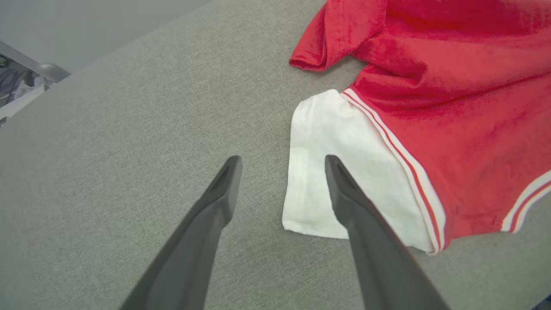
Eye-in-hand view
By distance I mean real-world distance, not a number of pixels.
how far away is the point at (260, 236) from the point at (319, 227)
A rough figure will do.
54 millimeters

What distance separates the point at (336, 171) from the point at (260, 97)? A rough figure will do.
153 millimeters

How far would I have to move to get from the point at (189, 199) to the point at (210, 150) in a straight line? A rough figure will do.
52 millimeters

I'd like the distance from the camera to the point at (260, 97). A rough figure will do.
226 millimeters

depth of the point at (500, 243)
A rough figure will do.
177 millimeters

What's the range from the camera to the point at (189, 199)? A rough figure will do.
204 millimeters

